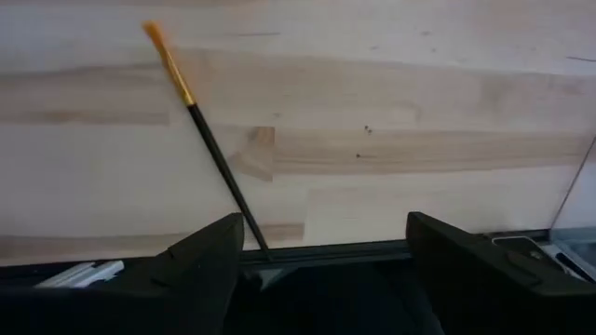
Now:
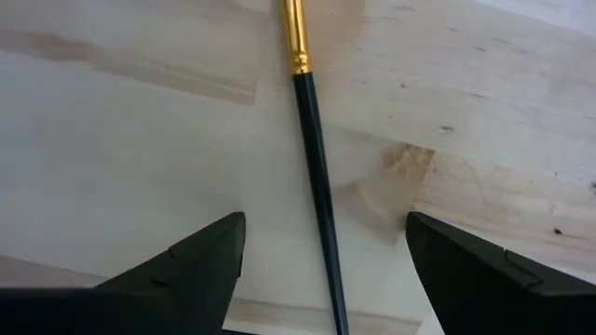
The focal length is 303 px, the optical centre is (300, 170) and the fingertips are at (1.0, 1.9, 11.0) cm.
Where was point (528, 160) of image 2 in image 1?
[327, 122]
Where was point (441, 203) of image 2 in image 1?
[289, 153]
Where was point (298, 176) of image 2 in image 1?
[205, 156]
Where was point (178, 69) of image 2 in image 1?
[123, 113]
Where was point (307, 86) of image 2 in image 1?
[196, 112]
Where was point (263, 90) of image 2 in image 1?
[172, 116]
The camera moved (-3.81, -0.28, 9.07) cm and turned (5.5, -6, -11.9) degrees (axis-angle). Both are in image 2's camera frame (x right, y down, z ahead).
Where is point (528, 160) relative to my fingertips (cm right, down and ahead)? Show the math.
In image 1: (327, 122)
Lens distortion: small
Without the rotation = (327, 122) rotated by (-5.5, 6, 11.9) degrees = (365, 161)
Disparity in x = 365 - 528 = -163 px
Pixels from centre = 365 - 300 = 65 px
Depth = (focal length * move right - pixels from centre * move ahead) / disparity = (303 * (-3.81) - 65 * 9.07) / (-163) = (-1154.43 - 589.55) / (-163) = -1743.98 / (-163) = 10.7 cm
Right of the camera ≈ 8.2 cm
Down from the camera ≈ -0.3 cm
From the fingertips = (right, down, depth) - fingertips = (8.2, -0.3, 10.7) - (1.0, 1.9, 11.0) = (7.2, -2.2, -0.3) cm
Between the fingers? no
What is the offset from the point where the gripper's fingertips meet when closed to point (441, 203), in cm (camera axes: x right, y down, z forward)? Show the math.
In image 1: (289, 153)
Lens distortion: small
Without the rotation = (289, 153) rotated by (-5.5, 6, 11.9) degrees = (321, 183)
Disparity in x = 321 - 441 = -120 px
Pixels from centre = 321 - 300 = 21 px
Depth = (focal length * move right - pixels from centre * move ahead) / disparity = (303 * (-3.81) - 21 * 9.07) / (-120) = (-1154.43 - 190.47) / (-120) = -1344.9 / (-120) = 11.2 cm
Right of the camera = (x - centre x) * depth / focal length = (441 - 300) * 11.2 / 303 = 5.2 cm
Down from the camera = (y - centre y) * depth / focal length = (203 - 170) * 11.2 / 303 = 1.2 cm
From the fingertips = (right, down, depth) - fingertips = (5.2, 1.2, 11.2) - (1.0, 1.9, 11.0) = (4.2, -0.7, 0.2) cm
Between the fingers? maybe
